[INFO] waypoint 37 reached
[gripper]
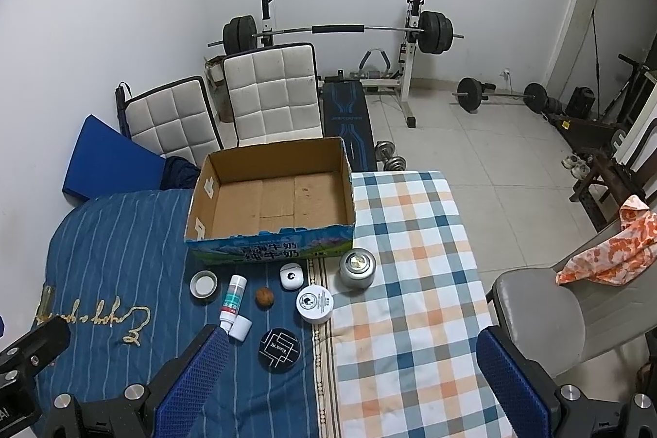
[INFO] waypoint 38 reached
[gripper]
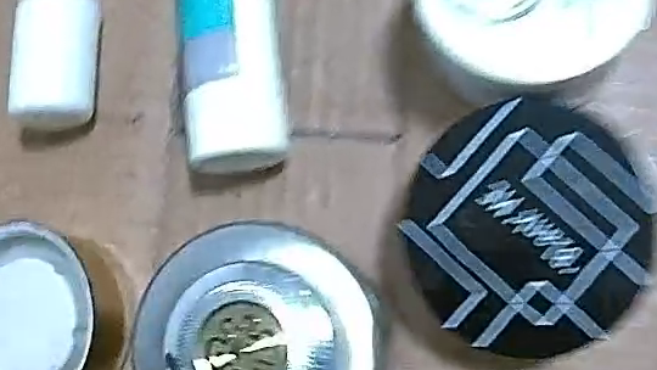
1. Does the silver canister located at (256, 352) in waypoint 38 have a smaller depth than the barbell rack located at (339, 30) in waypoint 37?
yes
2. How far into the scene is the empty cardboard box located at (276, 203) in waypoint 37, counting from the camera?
659 millimetres
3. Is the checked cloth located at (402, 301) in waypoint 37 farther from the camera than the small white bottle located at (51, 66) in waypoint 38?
yes
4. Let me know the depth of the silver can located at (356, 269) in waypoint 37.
535 millimetres
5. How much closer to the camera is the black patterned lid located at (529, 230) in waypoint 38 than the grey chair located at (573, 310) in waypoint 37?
612 millimetres
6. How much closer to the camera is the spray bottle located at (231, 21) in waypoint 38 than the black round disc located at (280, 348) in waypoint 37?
268 millimetres
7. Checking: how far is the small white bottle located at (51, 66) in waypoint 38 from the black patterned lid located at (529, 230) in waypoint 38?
153 millimetres
